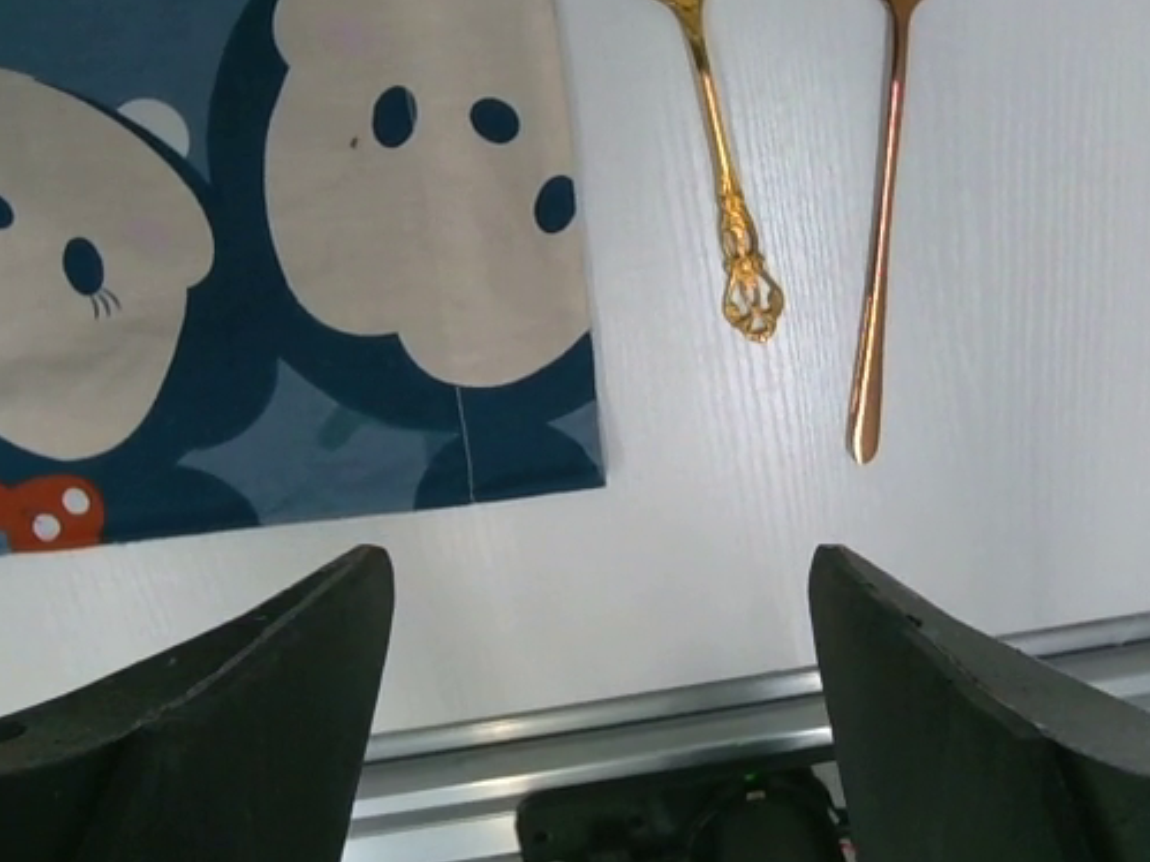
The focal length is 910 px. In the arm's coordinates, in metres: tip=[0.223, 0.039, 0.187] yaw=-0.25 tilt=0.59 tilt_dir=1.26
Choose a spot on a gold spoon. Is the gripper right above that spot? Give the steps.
Gold spoon: at (687, 10)
Spot straight below the gripper: (582, 349)
Error right in the image ≈ 0.033 m
Error up in the image ≈ 0.110 m
Image right, in the arm's axes = (cos(yaw), sin(yaw)) = (cos(-0.25), sin(-0.25)) = (0.969, -0.247)
Image up, in the arm's axes = (-sin(yaw), cos(yaw)) = (0.247, 0.969)
Move = error right × image right + error up × image up = 0.033 × (0.969, -0.247) + 0.110 × (0.247, 0.969) = (0.059, 0.098) m
Goal = tip + move = (0.223, 0.039) + (0.059, 0.098) = (0.282, 0.137) m
Distance to move = √(0.059² + 0.098²) = 0.114 m
Lined up (within 0.02 m)? 0.114 ≥ 0.02, so no
